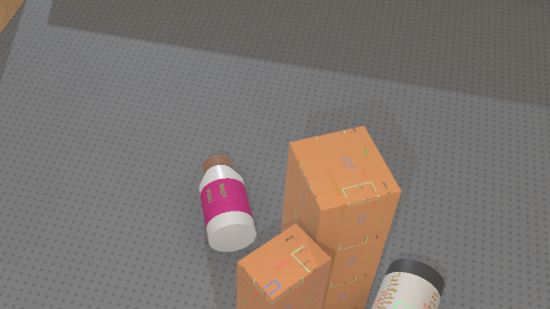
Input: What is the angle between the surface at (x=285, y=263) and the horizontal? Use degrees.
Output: 0°
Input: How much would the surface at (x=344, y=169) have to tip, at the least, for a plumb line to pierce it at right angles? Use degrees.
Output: 0°
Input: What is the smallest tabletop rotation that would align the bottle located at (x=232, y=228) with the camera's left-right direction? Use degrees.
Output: 78°
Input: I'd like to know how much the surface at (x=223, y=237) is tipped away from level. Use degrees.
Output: 90°
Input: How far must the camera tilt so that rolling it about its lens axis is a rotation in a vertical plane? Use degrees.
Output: 49°
